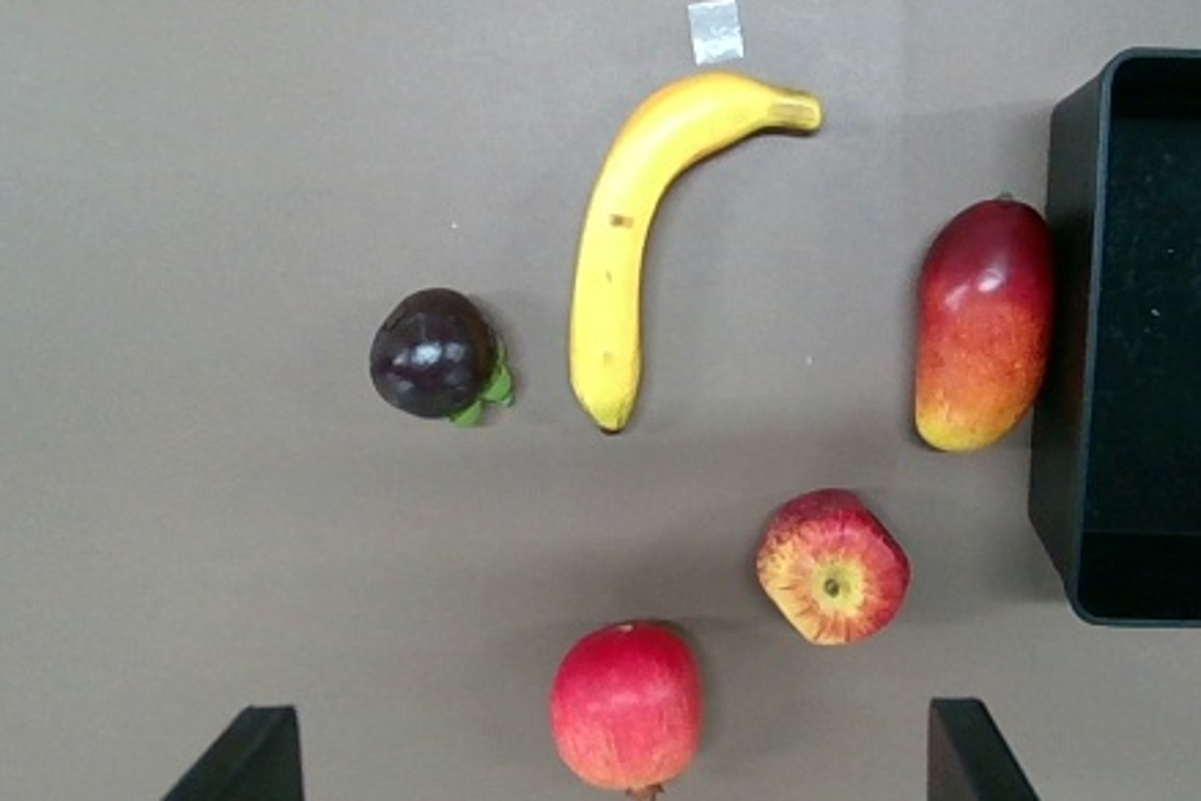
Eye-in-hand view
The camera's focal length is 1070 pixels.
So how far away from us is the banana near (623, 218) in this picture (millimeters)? Looks like 495 millimeters.
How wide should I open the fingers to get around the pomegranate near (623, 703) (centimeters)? 7.4 centimeters or so.
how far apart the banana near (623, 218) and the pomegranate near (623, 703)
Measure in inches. Approximately 8.9 inches.
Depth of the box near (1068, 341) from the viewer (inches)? Roughly 18.3 inches.
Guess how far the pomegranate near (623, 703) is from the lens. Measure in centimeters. 49.7 centimeters.
